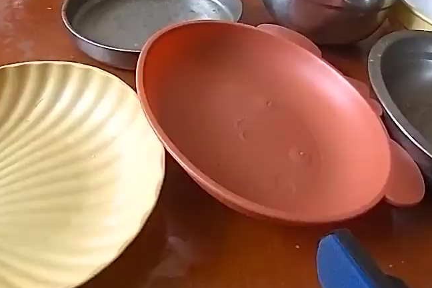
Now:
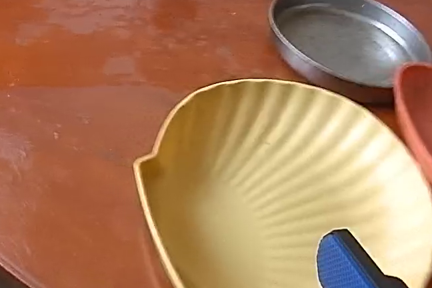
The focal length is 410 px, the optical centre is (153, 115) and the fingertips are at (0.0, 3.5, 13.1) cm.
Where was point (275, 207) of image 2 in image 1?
[12, 178]
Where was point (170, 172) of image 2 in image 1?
out of view
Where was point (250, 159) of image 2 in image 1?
[5, 137]
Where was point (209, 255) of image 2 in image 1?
out of view
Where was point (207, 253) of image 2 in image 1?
out of view
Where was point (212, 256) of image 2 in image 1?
out of view
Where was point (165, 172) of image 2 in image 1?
out of view
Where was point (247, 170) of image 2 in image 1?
out of view
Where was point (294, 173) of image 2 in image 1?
[40, 146]
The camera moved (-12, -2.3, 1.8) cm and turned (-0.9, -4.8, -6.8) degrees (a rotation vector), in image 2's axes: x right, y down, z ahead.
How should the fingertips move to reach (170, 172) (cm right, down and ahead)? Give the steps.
Match in image 1: out of view, so can't triangulate
Estimated depth ~ 19.8 cm
Right of the camera = (x - centre x) * depth / focal length = (170 - 153) * 19.8 / 410 = 0.8 cm
Down from the camera = (y - centre y) * depth / focal length = (172 - 115) * 19.8 / 410 = 2.8 cm
From the fingertips = (right, down, depth) - fingertips = (0.8, 2.8, 19.8) - (0.0, 3.5, 13.1) = (0.8, -0.7, 6.7) cm
Is that point where the fingertips would close? no
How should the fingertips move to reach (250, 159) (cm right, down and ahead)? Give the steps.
Match in image 1: (5, 137)
Lens distortion: small
With the camera's turn undone = (5, 137) rotated by (0.9, 4.8, 6.8) degrees = (42, 115)
Disparity in x = 42 - 250 = -208 px
Pixels from centre = 42 - 153 = -111 px
Depth = (focal length * move right - pixels from centre * move ahead) / disparity = (410 * (-12) - (-111) * 1.8) / (-208) = (-4920 - (-199.8)) / (-208) = -4720.2 / (-208) = 22.7 cm
Right of the camera = (x - centre x) * depth / focal length = (250 - 153) * 22.7 / 410 = 5.4 cm
Down from the camera = (y - centre y) * depth / focal length = (159 - 115) * 22.7 / 410 = 2.4 cm
From the fingertips = (right, down, depth) - fingertips = (5.4, 2.4, 22.7) - (0.0, 3.5, 13.1) = (5.4, -1.1, 9.6) cm
Is that point where the fingertips would close? no
